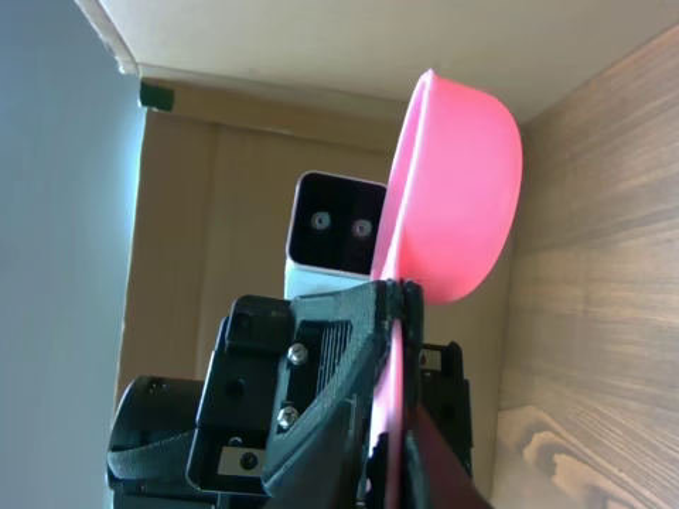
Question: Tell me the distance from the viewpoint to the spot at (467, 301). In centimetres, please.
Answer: Estimated at 91.8 cm.

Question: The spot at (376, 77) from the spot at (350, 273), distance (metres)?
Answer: It's about 0.689 m.

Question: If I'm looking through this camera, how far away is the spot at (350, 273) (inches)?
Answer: That's 7.8 in.

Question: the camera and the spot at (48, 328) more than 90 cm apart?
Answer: Yes

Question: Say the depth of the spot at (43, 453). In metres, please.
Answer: Close to 2.165 m.

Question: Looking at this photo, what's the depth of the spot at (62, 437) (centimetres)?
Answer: The depth is 216.6 cm.

